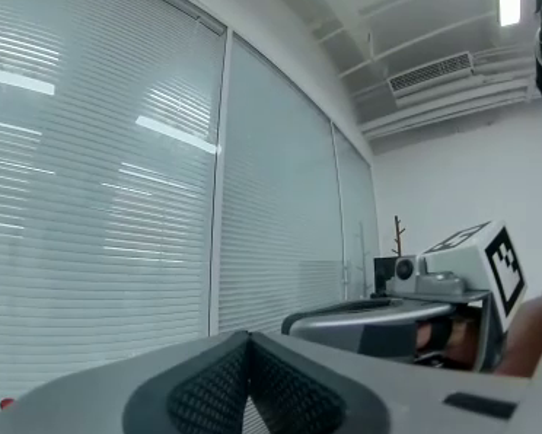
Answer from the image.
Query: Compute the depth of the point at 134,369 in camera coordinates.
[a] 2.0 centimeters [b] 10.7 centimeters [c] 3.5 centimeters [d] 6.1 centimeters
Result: d
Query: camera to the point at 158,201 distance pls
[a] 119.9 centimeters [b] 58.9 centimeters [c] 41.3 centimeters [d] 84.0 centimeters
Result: b
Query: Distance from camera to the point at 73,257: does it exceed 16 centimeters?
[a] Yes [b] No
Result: a
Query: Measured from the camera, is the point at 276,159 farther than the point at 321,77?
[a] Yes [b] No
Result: b
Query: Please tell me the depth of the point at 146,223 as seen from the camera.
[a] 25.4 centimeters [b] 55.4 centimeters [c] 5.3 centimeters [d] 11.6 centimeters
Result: b
